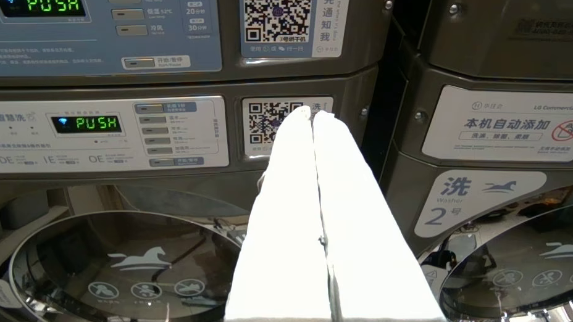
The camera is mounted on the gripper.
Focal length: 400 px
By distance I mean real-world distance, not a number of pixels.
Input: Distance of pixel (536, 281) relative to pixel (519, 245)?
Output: ~136 mm
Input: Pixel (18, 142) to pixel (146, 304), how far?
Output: ~410 mm
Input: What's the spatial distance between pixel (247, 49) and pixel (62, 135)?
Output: ~229 mm
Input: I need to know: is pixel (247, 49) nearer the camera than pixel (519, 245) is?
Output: yes
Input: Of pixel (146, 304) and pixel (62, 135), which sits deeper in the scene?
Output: pixel (146, 304)
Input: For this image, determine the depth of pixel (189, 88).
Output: ~409 mm
